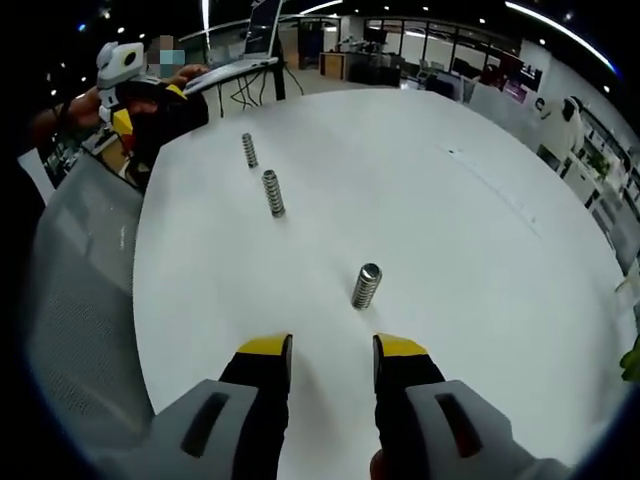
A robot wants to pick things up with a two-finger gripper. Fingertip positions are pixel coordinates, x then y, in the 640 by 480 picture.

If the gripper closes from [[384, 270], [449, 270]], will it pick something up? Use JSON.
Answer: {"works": false, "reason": "misses"}

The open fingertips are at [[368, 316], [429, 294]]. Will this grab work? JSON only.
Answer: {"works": false, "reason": "slips"}

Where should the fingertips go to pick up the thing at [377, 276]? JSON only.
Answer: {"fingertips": [[340, 287], [388, 290]]}

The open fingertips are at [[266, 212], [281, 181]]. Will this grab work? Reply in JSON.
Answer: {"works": true}

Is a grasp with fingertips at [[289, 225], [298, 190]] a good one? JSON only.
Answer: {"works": false, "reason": "misses"}

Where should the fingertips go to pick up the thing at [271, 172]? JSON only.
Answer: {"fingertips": [[263, 211], [283, 182]]}

